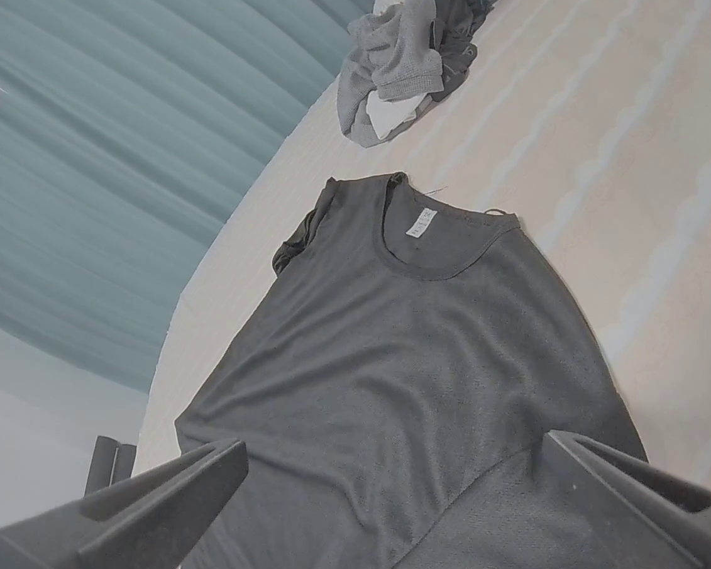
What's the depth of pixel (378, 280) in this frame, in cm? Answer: 30.9 cm
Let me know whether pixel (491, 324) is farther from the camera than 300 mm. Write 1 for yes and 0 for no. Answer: 0
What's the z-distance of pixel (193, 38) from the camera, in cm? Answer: 115.6 cm
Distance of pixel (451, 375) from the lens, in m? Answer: 0.204 m
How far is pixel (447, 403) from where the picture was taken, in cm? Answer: 19.5 cm
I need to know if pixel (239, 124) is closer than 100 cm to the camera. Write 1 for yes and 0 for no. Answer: 0
